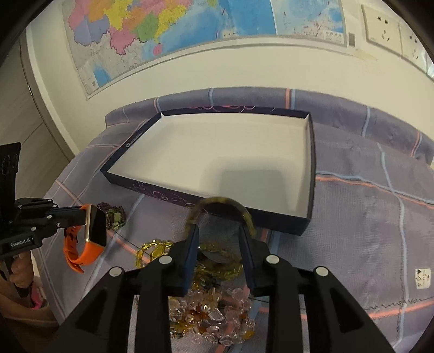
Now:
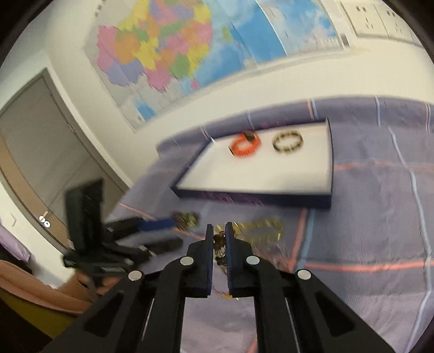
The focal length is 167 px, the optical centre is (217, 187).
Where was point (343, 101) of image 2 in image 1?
[330, 101]
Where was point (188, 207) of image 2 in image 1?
[118, 199]
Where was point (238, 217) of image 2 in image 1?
[176, 226]
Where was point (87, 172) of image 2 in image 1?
[38, 140]
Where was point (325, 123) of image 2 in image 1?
[305, 120]
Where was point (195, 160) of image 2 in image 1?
[137, 138]
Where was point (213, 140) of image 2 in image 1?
[162, 116]
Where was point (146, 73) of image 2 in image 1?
[110, 32]
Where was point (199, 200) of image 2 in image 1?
[132, 192]
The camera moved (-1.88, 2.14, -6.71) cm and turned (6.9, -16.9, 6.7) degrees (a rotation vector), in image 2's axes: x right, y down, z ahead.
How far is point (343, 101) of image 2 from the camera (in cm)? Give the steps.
Match in image 1: (330, 101)
Lens distortion: too large to triangulate
Depth ≈ 24.5 cm
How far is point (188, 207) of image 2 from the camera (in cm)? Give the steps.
Match in image 1: (118, 199)
Lens distortion: too large to triangulate
Depth ≈ 31.3 cm
